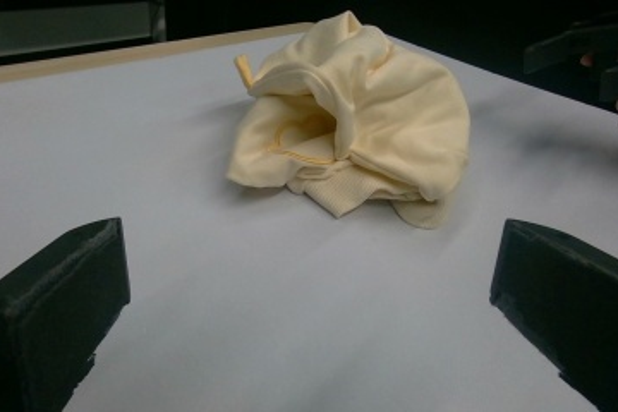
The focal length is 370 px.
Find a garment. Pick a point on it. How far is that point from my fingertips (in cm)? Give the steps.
Where the fingertips would meet: pixel (310, 227), depth ≈ 11.2 cm
Garment: pixel (354, 121), depth ≈ 22.9 cm
Forward = object depth - fingertip depth = 22.9 - 11.2 = 11.7 cm
Right of the fingertips ≈ 3.8 cm
Down from the fingertips ≈ -5.8 cm
Straight-line distance = √(forward² + right² + down²) = √(11.7² + 3.8² + (-5.8)²) = 13.6 cm
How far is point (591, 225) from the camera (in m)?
0.280
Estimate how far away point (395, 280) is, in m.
0.214
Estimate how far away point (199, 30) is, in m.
2.142
